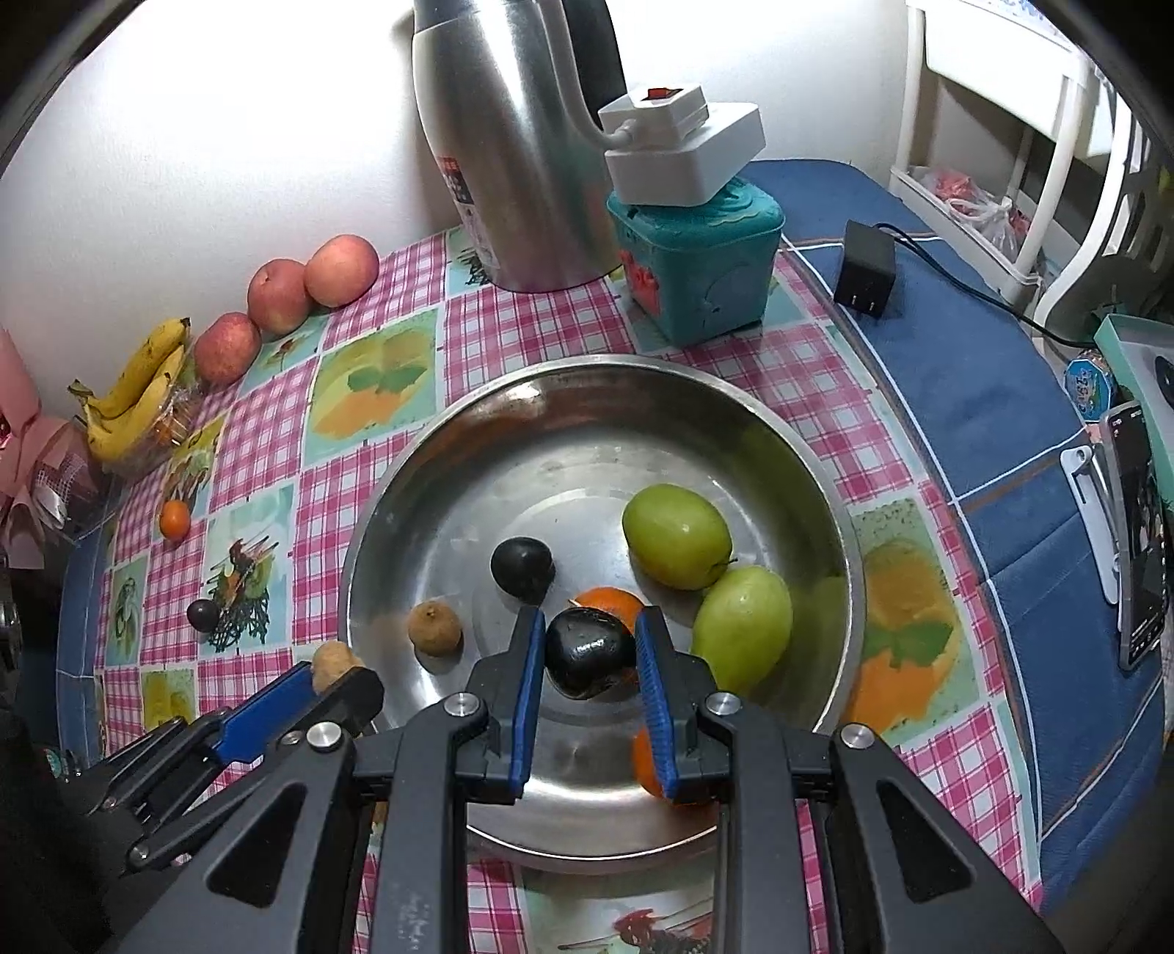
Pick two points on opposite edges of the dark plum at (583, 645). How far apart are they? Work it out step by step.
Real span ~ 2.3 cm
Edge pixels: (561, 612), (606, 679)
Span in the image = sqrt((606 - 561)**2 + (679 - 612)**2) = 81 px
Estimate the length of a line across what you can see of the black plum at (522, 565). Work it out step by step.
Real span ~ 2.9 cm
Edge pixels: (508, 595), (536, 539)
Span in the image = sqrt((536 - 508)**2 + (595 - 539)**2) = 63 px
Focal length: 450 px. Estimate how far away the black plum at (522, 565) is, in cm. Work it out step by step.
Distance = focal length * real span / span in the image = 450 * 2.9 / 63 = 20.7 cm
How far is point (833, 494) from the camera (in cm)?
17.0
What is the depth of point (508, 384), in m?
0.23
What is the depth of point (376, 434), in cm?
27.4
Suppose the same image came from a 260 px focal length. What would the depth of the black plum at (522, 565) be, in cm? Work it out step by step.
Distance = focal length * real span / span in the image = 260 * 2.9 / 63 = 12.0 cm
